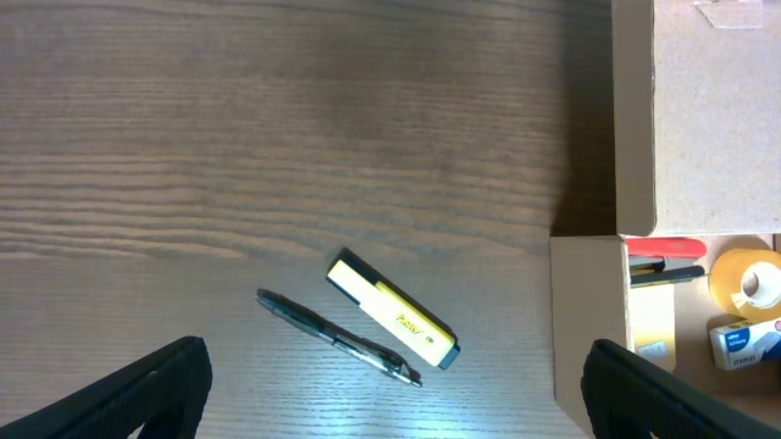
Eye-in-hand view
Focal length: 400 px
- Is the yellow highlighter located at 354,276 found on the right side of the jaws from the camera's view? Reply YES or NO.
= NO
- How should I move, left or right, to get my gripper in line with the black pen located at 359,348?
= left
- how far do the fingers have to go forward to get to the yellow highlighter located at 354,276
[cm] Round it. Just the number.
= 18
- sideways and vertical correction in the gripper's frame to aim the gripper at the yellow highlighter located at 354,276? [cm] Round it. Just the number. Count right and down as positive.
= (-3, 10)
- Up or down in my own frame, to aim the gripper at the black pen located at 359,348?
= down
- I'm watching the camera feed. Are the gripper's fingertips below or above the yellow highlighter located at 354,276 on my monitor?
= below
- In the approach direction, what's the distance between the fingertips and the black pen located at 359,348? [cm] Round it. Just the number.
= 16
